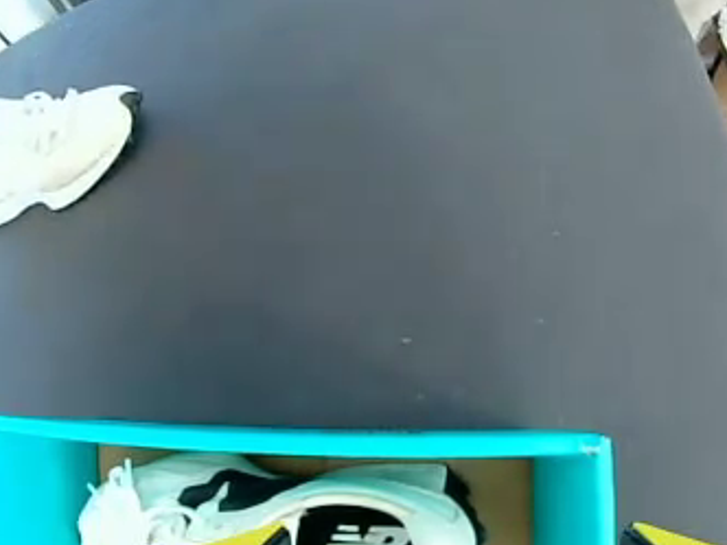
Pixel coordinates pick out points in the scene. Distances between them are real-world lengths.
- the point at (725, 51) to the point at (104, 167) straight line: 128.8 centimetres.
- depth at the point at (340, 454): 17.9 centimetres.
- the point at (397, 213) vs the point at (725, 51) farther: The point at (725, 51).
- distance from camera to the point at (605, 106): 37.9 centimetres.
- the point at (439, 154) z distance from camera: 37.9 centimetres.
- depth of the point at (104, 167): 40.4 centimetres.
